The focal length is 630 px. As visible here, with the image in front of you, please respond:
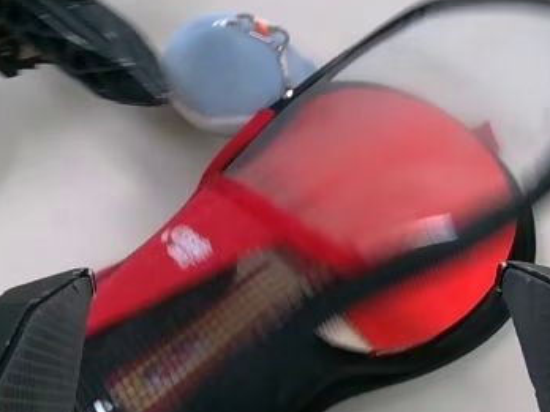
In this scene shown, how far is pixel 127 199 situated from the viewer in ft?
1.106

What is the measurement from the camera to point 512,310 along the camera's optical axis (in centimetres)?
10.6

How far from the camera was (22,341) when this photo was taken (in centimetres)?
7.1

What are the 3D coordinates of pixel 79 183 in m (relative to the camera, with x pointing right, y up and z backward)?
(-0.108, 0.012, -0.339)

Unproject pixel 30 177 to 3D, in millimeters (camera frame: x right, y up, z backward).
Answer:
(-135, 16, -338)

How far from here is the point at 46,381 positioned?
78 millimetres

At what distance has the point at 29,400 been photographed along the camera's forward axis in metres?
0.072

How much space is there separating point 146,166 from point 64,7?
123mm

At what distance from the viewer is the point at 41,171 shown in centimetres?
34.1

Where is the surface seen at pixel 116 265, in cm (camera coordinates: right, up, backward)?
(-7.7, -2.9, -29.8)

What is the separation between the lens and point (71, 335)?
0.297 feet

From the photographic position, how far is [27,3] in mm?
239

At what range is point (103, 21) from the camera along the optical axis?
24.2cm
